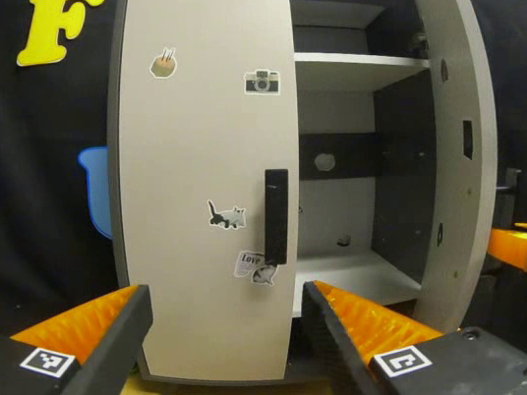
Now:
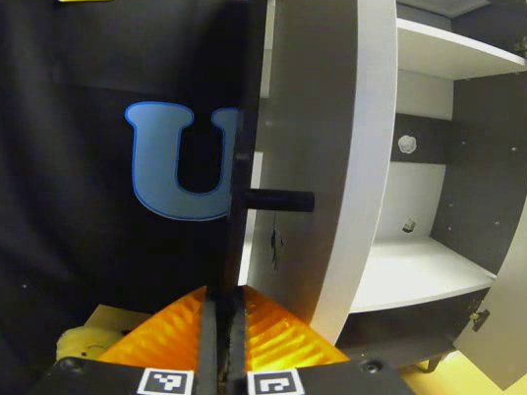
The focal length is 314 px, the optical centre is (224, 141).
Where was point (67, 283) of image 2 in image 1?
[52, 303]
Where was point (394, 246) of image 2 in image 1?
[327, 259]
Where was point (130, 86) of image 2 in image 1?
[83, 136]
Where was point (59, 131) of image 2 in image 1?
[30, 175]
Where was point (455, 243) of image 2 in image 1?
[389, 254]
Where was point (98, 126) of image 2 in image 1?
[62, 171]
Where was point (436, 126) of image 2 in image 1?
[362, 140]
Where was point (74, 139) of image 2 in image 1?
[42, 180]
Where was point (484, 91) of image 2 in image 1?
[395, 100]
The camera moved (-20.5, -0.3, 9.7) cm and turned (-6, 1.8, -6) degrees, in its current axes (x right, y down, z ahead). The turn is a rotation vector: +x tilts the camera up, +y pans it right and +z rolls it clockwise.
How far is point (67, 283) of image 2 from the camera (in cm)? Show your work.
Same point in image 1: (52, 303)
Lens distortion: too large to triangulate
Estimated depth ≈ 75.0 cm
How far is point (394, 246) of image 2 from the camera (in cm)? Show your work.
Same point in image 1: (327, 259)
Lens distortion: too large to triangulate
Estimated depth ≈ 63.0 cm
